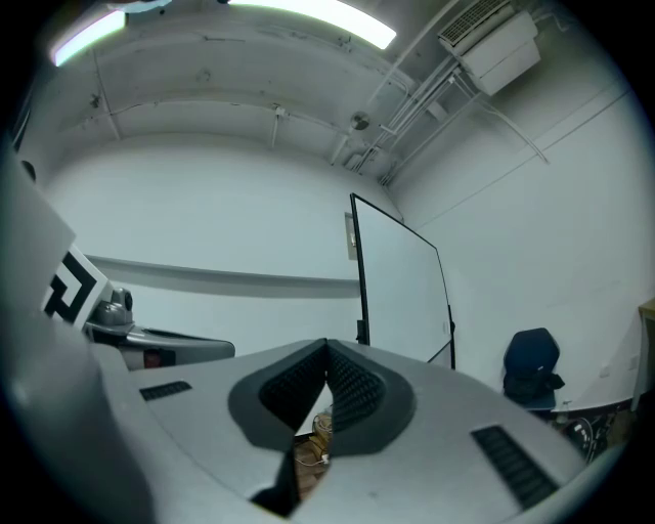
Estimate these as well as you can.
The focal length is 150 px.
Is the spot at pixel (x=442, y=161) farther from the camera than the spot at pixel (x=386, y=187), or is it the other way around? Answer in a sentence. The spot at pixel (x=386, y=187), it's more distant.
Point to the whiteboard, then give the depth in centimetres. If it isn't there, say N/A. (x=401, y=297), 70.6 cm
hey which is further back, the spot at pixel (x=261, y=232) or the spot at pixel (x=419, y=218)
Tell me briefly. The spot at pixel (x=419, y=218).
